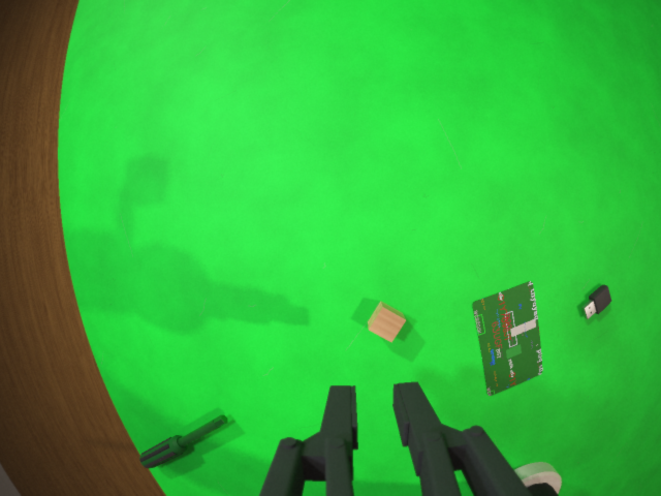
Question: Tell me which of the USB stick at column 597, row 302 and the screwdriver at column 178, row 443 sits nearer to the lens.
Options: the USB stick | the screwdriver
Answer: the USB stick

Question: Tell me which of the surface at column 164, row 266 and the block at column 386, row 321 sits nearer to the lens.
Options: the surface at column 164, row 266 | the block at column 386, row 321
Answer: the block at column 386, row 321

Question: What's the distance to the card at column 508, row 337 from the camera position?
Options: 0.056 m | 0.204 m | 0.389 m | 0.107 m
Answer: 0.204 m

Question: Of the surface at column 83, row 161 and the surface at column 515, row 195, which is a longer way from the camera?
Options: the surface at column 515, row 195 | the surface at column 83, row 161
Answer: the surface at column 83, row 161

Question: How far is the screwdriver at column 178, row 443 located from the USB stick at column 597, row 302?
Options: 0.125 m | 0.392 m | 0.183 m | 0.268 m
Answer: 0.392 m

Question: What's the camera's distance to the surface at column 609, row 96?
Options: 0.041 m | 0.181 m | 0.086 m
Answer: 0.181 m

